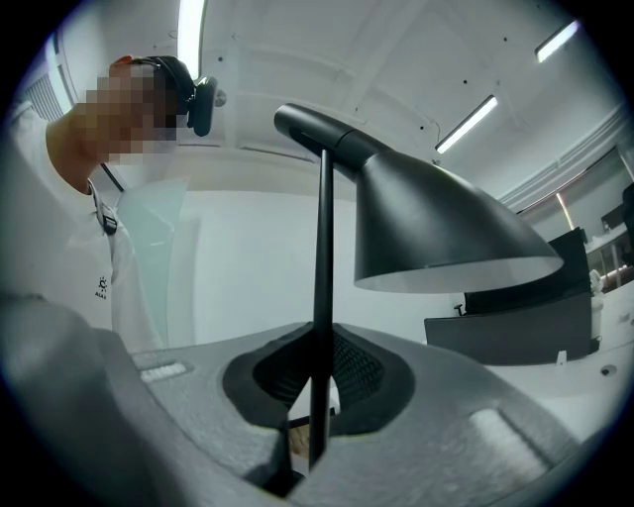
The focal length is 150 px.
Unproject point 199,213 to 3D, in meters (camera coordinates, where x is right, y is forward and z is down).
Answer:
(-1.310, 1.375, -0.418)

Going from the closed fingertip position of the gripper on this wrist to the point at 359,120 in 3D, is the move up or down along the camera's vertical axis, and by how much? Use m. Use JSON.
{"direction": "up", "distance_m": 1.808}

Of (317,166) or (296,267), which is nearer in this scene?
(296,267)

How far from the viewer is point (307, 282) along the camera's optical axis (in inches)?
59.58

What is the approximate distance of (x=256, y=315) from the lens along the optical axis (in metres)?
1.247

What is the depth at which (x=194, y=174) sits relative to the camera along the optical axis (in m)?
1.652

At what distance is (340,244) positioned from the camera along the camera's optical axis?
1832 mm

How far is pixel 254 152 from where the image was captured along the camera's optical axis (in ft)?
6.991

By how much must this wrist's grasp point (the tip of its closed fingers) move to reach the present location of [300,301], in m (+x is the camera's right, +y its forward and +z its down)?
(-0.166, 1.317, 0.443)

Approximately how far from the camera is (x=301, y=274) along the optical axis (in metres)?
1.523

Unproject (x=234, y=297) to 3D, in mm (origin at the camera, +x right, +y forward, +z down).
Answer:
(-769, 1236, 426)

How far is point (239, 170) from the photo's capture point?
192.0cm

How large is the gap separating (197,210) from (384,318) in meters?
2.511

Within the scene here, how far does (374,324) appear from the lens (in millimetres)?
1571

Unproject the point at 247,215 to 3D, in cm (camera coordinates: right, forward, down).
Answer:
(-79.5, 156.0, -40.1)

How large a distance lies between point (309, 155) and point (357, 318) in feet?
8.965

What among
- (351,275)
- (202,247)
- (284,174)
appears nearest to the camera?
(202,247)

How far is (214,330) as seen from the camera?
1074mm

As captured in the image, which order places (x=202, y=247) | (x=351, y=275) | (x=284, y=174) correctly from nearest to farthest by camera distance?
(x=202, y=247) < (x=351, y=275) < (x=284, y=174)

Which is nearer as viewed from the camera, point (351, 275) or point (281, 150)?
point (351, 275)

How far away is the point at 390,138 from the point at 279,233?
7.274 ft

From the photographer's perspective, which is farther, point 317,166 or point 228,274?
point 317,166

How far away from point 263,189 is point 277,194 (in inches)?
12.75

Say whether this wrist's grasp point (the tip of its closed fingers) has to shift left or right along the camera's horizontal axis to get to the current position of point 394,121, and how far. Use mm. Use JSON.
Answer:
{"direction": "right", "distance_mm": 1214}

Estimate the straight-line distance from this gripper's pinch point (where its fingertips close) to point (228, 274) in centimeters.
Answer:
146.0

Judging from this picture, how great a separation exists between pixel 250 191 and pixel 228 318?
56.72 inches

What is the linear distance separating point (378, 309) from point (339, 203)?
1528mm
